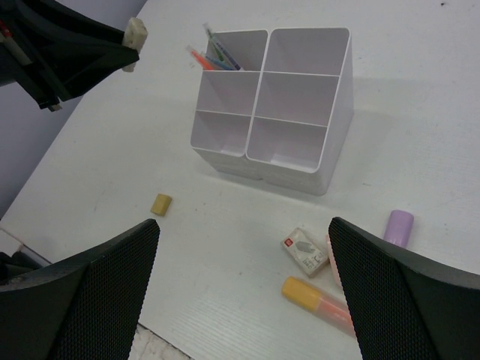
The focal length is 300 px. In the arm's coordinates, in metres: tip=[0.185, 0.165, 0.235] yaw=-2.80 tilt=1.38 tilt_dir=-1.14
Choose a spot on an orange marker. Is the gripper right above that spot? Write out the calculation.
Orange marker: pixel (298, 292)
Going straight down, the gripper lands at: (323, 286)
Offset right in the image ≈ -0.024 m
Offset up in the image ≈ -0.006 m
Image right, in the arm's axes = (cos(yaw), sin(yaw)) = (cos(-2.80), sin(-2.80)) = (-0.942, -0.335)
Image up, in the arm's axes = (-sin(yaw), cos(yaw)) = (0.335, -0.942)
Move = offset right × image right + offset up × image up = -0.024 × (-0.942, -0.335) + (-0.006) × (0.335, -0.942) = (0.021, 0.014) m
Target = tip + move = (0.185, 0.165) + (0.021, 0.014) = (0.206, 0.179) m
Length of the move = √(0.021² + 0.014²) = 0.025 m
Lined up (within 0.02 m)? 0.025 ≥ 0.02, so no
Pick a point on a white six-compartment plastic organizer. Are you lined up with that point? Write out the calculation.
White six-compartment plastic organizer: pixel (272, 120)
Going straight down, the gripper lands at: (323, 286)
Offset right in the image ≈ -0.023 m
Offset up in the image ≈ 0.177 m
Image right, in the arm's axes = (cos(yaw), sin(yaw)) = (cos(-2.80), sin(-2.80)) = (-0.942, -0.335)
Image up, in the arm's axes = (-sin(yaw), cos(yaw)) = (0.335, -0.942)
Move = offset right × image right + offset up × image up = -0.023 × (-0.942, -0.335) + 0.177 × (0.335, -0.942) = (0.081, -0.159) m
Target = tip + move = (0.185, 0.165) + (0.081, -0.159) = (0.266, 0.006) m
Length of the move = √(0.081² + (-0.159)²) = 0.178 m
Lined up (within 0.02 m)? 0.178 ≥ 0.02, so no
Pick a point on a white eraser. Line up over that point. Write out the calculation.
White eraser: pixel (305, 253)
Going straight down, the gripper lands at: (323, 286)
Offset right in the image ≈ -0.014 m
Offset up in the image ≈ 0.037 m
Image right, in the arm's axes = (cos(yaw), sin(yaw)) = (cos(-2.80), sin(-2.80)) = (-0.942, -0.335)
Image up, in the arm's axes = (-sin(yaw), cos(yaw)) = (0.335, -0.942)
Move = offset right × image right + offset up × image up = -0.014 × (-0.942, -0.335) + 0.037 × (0.335, -0.942) = (0.026, -0.030) m
Target = tip + move = (0.185, 0.165) + (0.026, -0.030) = (0.211, 0.135) m
Length of the move = √(0.026² + (-0.030)²) = 0.040 m
Already lined up (within 0.02 m)? 0.040 ≥ 0.02, so no
